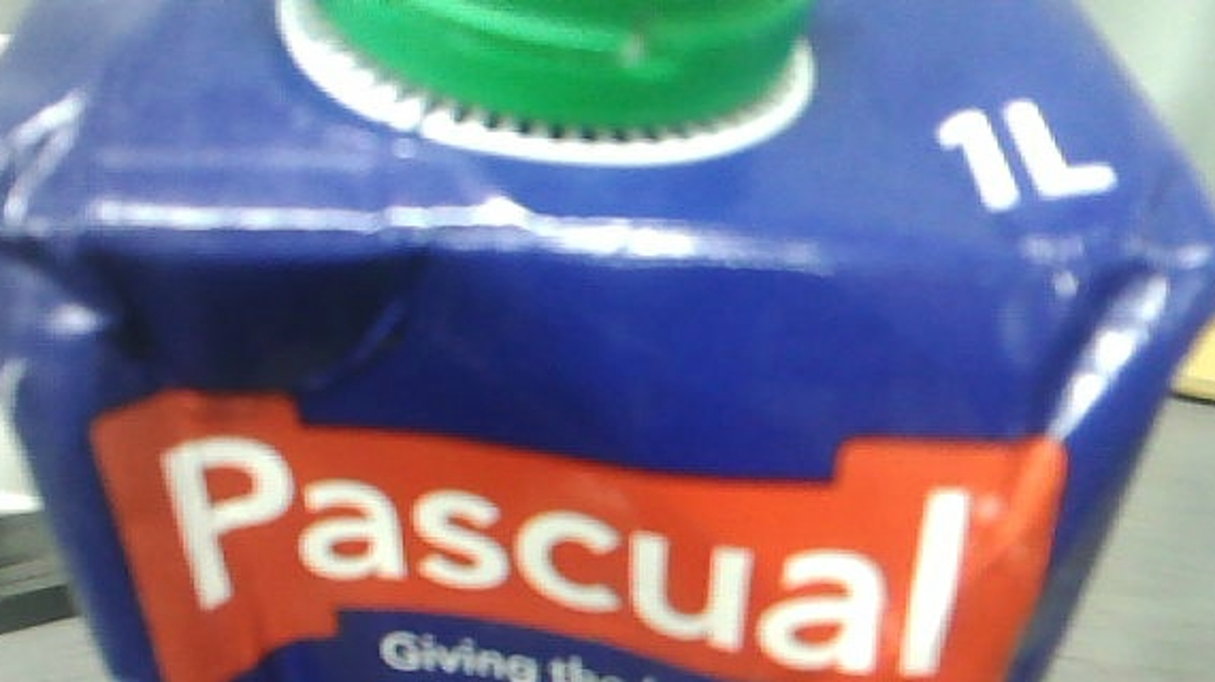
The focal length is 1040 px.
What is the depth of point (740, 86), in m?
0.05
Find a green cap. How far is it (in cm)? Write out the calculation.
Location: (548, 43)
Edge pixels: (374, 71), (787, 71)
Span in pixels = 787 - 374 = 413 px
True span ≈ 2.1 cm
Distance from the camera = focal length × true span / span in pixels = 1040 × 2.1 / 413 = 5.3 cm
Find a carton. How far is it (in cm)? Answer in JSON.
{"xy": [570, 533], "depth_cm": 5.6}
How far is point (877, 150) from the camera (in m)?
0.05
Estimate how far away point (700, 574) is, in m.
0.06
